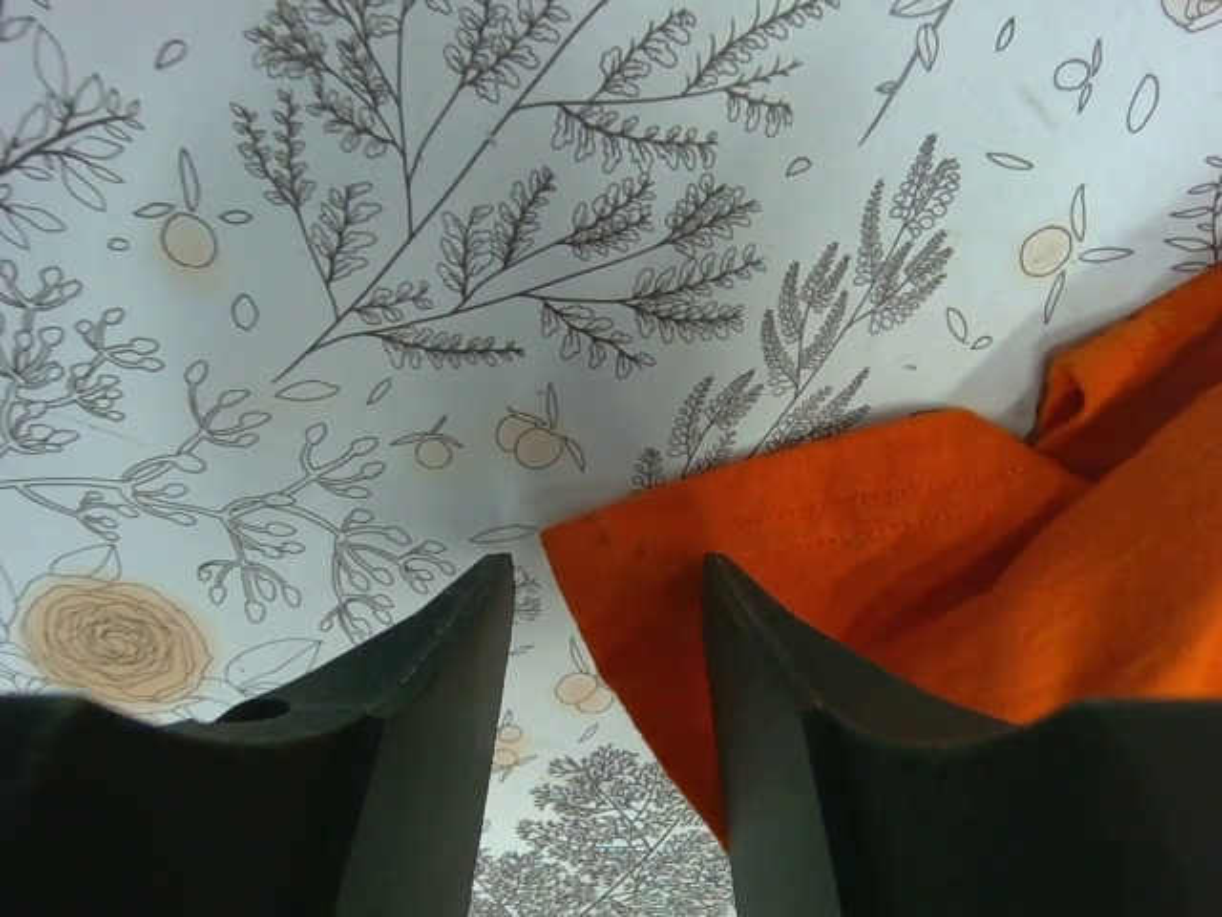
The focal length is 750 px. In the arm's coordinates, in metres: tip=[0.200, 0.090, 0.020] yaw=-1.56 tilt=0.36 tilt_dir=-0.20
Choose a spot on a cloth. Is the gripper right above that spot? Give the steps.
Cloth: pixel (1020, 577)
Where the gripper would land: (604, 563)
Offset right in the image ≈ 0.078 m
Offset up in the image ≈ 0.003 m
Image right, in the arm's axes = (cos(yaw), sin(yaw)) = (cos(-1.56), sin(-1.56)) = (0.011, -1.000)
Image up, in the arm's axes = (-sin(yaw), cos(yaw)) = (1.000, 0.011)
Move = offset right × image right + offset up × image up = 0.078 × (0.011, -1.000) + 0.003 × (1.000, 0.011) = (0.004, -0.078) m
New position = tip + move = (0.200, 0.090) + (0.004, -0.078) = (0.204, 0.012) m
Distance to move = √(0.004² + (-0.078)²) = 0.078 m
Lined up (within 0.02 m)? 0.078 ≥ 0.02, so no
